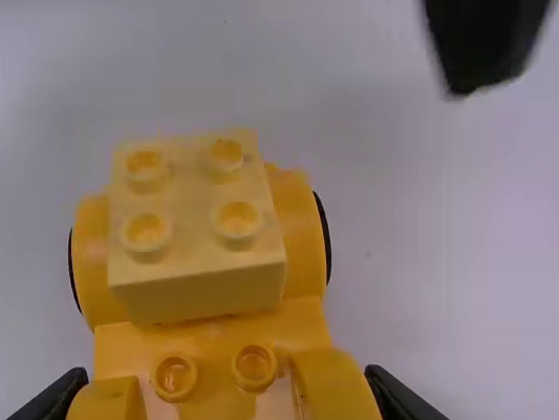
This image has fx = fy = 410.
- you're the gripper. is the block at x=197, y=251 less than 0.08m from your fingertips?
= yes
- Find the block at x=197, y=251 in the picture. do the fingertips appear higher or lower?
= lower
